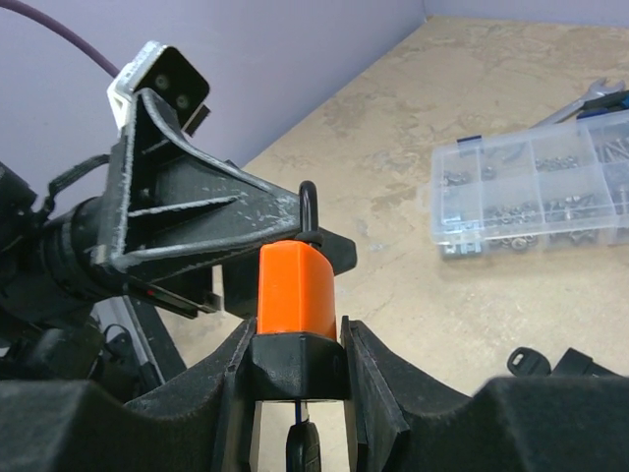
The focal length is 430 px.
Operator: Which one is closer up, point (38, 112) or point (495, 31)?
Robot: It looks like point (38, 112) is nearer.
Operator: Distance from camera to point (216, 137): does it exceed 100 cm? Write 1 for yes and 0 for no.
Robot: 0
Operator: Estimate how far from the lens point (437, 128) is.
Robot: The depth is 58.1 cm.
